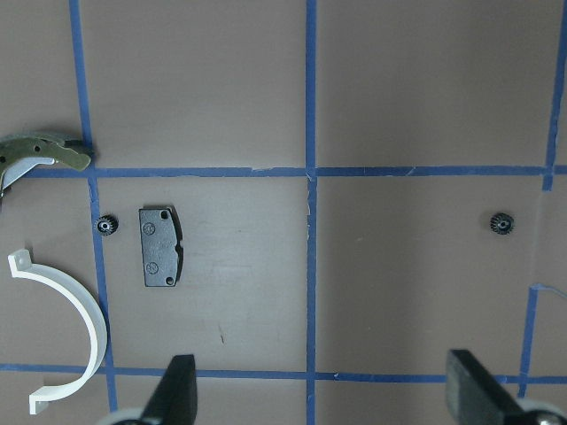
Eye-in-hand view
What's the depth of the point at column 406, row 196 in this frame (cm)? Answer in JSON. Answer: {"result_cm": 43.2}
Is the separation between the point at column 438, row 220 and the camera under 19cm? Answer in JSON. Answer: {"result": false}
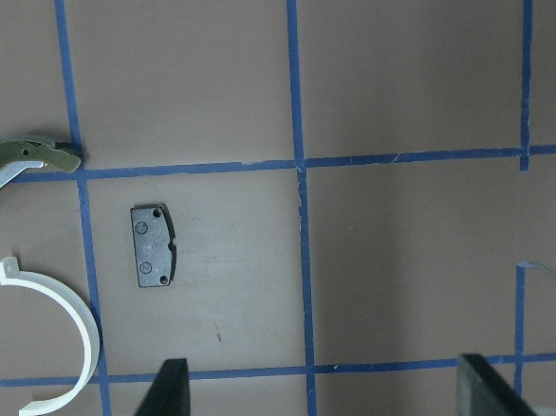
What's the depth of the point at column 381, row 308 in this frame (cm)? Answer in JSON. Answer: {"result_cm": 49.7}
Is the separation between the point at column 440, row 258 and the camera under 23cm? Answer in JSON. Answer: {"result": false}
